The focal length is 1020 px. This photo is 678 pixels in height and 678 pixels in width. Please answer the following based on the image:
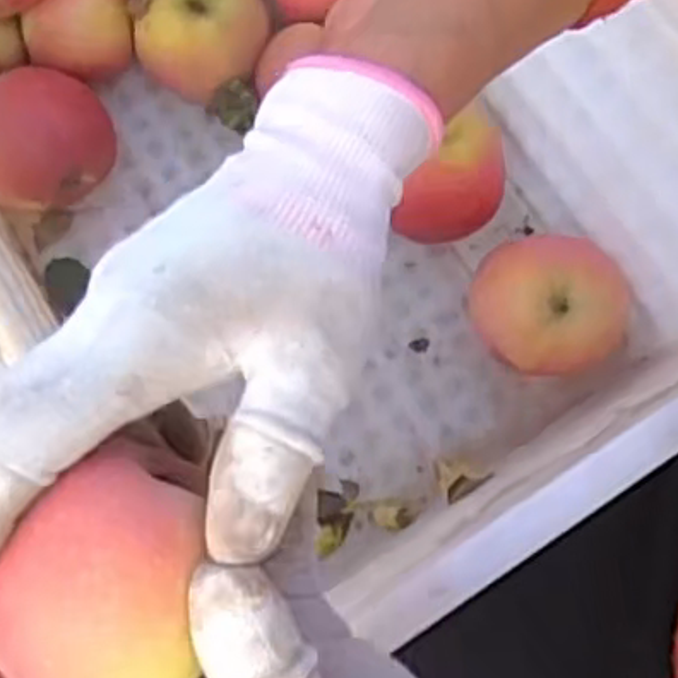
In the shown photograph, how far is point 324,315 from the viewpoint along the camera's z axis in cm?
26.9

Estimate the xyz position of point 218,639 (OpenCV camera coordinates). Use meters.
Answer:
(-0.029, 0.070, 0.253)

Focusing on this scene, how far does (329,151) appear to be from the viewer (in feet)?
0.926

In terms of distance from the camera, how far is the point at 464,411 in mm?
646

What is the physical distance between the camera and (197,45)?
0.613m

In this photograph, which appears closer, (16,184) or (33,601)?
(33,601)

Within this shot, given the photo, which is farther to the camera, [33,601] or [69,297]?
[69,297]

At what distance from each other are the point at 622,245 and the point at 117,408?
40.8 centimetres

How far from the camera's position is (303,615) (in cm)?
31.2

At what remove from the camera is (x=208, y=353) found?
266 millimetres

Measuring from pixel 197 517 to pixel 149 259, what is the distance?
69 millimetres

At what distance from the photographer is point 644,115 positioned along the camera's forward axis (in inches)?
19.74

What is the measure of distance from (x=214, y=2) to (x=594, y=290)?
29.0 centimetres

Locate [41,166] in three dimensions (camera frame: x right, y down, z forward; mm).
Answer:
(-181, -104, 601)

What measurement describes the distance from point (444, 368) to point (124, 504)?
41.1 centimetres

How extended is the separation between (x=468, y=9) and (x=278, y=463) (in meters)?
0.149

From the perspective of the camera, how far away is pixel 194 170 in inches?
26.41

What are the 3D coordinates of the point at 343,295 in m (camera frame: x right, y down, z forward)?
(0.001, -0.012, 0.272)

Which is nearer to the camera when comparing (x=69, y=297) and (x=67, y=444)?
(x=67, y=444)

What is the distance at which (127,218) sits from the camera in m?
0.660

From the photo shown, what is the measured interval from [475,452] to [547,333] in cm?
8.8
